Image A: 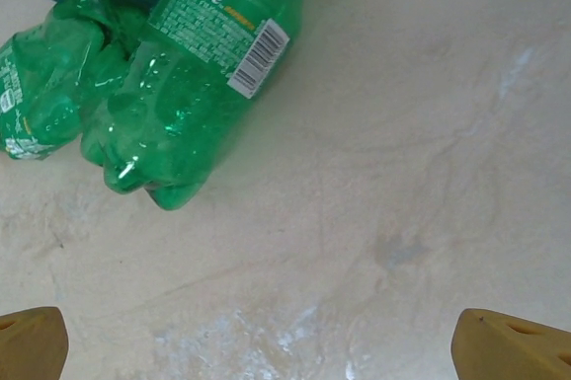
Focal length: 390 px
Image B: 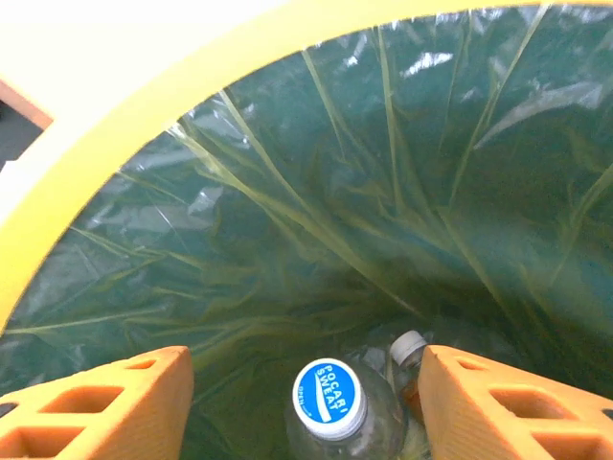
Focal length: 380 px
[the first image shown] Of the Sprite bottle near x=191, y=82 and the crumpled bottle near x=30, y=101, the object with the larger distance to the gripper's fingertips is the crumpled bottle.
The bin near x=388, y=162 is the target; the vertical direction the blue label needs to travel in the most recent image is up.
